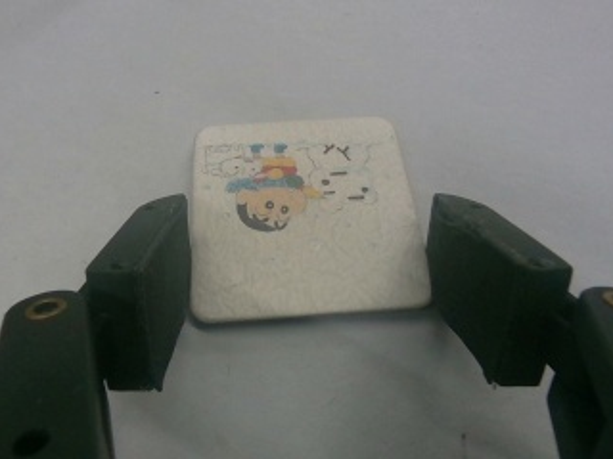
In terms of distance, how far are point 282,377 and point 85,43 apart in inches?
5.12

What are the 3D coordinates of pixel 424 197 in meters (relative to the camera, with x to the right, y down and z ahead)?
(0.033, -0.009, 0.119)

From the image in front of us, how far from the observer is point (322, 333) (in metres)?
0.10

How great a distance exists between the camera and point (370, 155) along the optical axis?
11.8 cm

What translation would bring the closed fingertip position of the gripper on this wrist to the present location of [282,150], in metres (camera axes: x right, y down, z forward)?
(-0.008, -0.029, 0.004)

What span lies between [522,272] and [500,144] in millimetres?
75

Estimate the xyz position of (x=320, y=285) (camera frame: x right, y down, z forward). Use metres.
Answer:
(0.003, 0.013, 0.100)

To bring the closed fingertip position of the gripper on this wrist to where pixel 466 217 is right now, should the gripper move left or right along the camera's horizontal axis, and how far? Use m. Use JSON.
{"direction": "right", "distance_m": 0.030}

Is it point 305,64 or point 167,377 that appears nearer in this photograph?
point 167,377

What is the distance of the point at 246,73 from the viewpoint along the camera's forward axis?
0.449 feet

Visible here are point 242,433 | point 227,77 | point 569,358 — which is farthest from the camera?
point 227,77

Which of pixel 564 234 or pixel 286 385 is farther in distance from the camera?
pixel 564 234

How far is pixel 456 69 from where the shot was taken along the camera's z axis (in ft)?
0.47

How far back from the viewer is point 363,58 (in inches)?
5.65

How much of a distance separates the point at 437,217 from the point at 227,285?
5.0 centimetres

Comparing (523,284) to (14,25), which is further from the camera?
(14,25)

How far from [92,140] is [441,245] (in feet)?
0.34

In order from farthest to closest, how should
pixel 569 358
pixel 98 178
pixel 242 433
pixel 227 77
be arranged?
pixel 227 77 → pixel 98 178 → pixel 242 433 → pixel 569 358

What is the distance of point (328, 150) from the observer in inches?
4.62

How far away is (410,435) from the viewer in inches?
3.62

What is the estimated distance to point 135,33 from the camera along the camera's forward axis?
14.3 centimetres

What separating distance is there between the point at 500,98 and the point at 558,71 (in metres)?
0.03

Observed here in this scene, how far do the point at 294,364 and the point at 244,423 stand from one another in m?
0.02

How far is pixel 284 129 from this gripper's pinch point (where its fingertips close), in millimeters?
37

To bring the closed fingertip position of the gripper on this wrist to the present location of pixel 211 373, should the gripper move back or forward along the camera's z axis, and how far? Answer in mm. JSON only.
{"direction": "back", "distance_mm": 18}

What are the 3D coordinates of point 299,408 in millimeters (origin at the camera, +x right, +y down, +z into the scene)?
(-2, 40, 93)

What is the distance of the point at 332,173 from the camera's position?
0.11m
